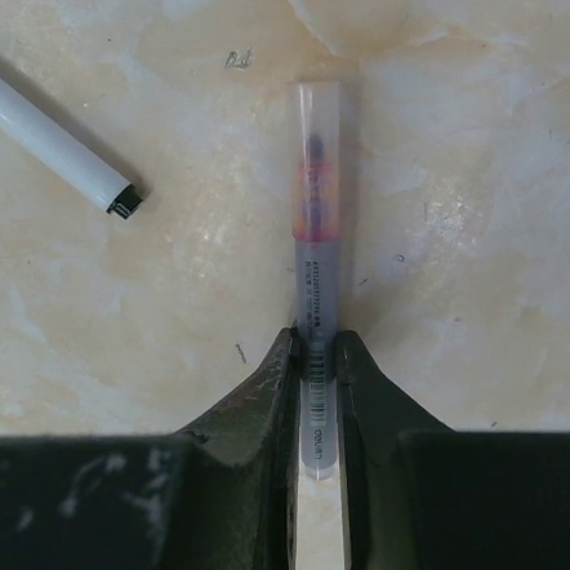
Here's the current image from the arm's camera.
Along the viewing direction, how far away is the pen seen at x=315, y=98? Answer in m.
0.124 metres.

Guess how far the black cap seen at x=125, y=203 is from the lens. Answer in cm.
The depth is 12.8 centimetres.

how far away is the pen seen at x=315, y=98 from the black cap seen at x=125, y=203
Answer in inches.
I get 2.2 inches.

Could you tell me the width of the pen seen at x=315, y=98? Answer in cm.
1.1 centimetres wide.

